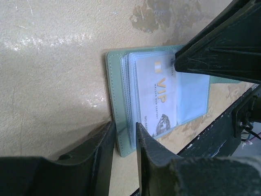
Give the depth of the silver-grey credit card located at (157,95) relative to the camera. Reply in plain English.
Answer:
The camera sees the silver-grey credit card located at (157,95) at a depth of 16.6 cm.
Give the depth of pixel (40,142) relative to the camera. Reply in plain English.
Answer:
The camera sees pixel (40,142) at a depth of 11.4 cm.
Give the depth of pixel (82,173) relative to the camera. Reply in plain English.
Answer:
The camera sees pixel (82,173) at a depth of 5.3 cm.
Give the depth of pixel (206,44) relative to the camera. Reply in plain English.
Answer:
The camera sees pixel (206,44) at a depth of 13.8 cm.
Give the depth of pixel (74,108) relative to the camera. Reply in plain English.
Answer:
The camera sees pixel (74,108) at a depth of 12.6 cm.
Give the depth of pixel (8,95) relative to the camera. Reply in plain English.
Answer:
The camera sees pixel (8,95) at a depth of 9.8 cm.
